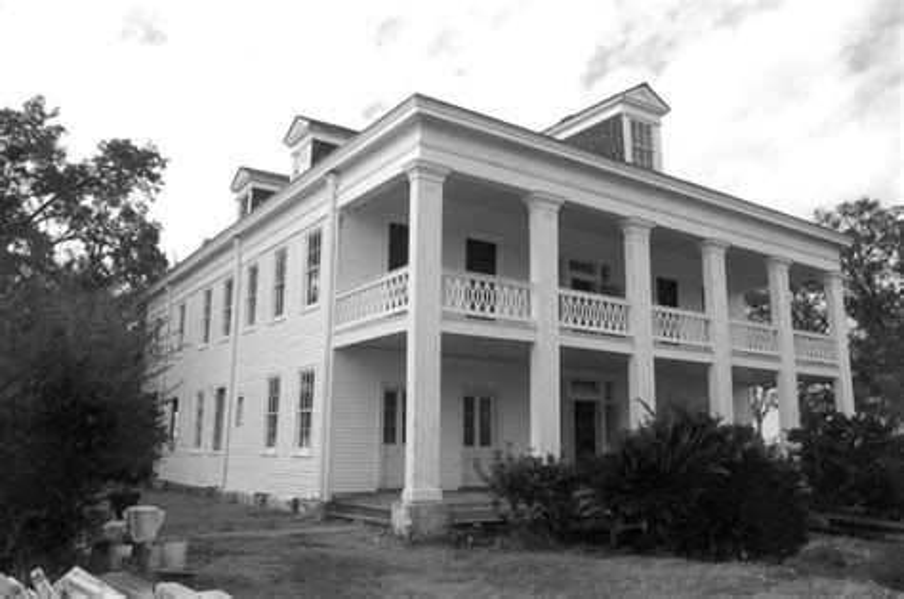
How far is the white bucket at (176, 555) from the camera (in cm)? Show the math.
Edge pixels: (174, 540), (174, 571)
Actual span ≈ 33.6 cm
Span in pixels = 571 - 540 = 31 px
Focal length ≈ 800 px
Distance = focal length × actual span / span in pixels = 800 × 33.6 / 31 = 867.1 cm
